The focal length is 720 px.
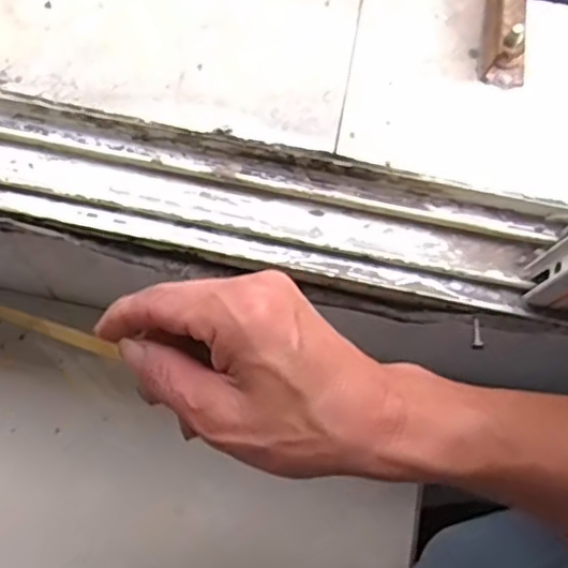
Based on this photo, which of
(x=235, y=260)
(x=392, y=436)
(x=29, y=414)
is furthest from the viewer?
(x=29, y=414)

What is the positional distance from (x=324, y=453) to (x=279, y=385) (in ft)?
0.12

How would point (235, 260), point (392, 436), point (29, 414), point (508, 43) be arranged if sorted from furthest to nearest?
1. point (29, 414)
2. point (508, 43)
3. point (235, 260)
4. point (392, 436)

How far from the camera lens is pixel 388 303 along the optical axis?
41.3 cm

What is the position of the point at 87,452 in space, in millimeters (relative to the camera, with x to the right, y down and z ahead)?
(-157, 134, 566)

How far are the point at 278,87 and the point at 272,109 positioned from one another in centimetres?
1.7

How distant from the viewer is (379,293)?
0.41 m

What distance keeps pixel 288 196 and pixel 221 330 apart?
0.15 metres

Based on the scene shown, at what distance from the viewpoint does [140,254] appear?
0.40 meters

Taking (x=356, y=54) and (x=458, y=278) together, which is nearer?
(x=458, y=278)

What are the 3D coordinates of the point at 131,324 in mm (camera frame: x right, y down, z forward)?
(-70, 18, 327)

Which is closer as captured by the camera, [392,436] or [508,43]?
[392,436]

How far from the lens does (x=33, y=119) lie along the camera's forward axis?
41.5 cm

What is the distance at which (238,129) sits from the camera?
1.377 feet

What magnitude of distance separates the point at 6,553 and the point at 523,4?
0.54 m

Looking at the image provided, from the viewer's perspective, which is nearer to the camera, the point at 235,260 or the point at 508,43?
the point at 235,260

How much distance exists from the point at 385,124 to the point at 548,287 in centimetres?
13.4

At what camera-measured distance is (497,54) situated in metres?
0.44

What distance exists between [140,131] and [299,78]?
10.3 cm

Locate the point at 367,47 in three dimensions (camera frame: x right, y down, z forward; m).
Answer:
(0.051, -0.148, 0.455)

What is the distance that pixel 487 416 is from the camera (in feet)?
1.05

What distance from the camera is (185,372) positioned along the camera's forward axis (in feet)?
1.03

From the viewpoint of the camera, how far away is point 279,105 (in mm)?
432
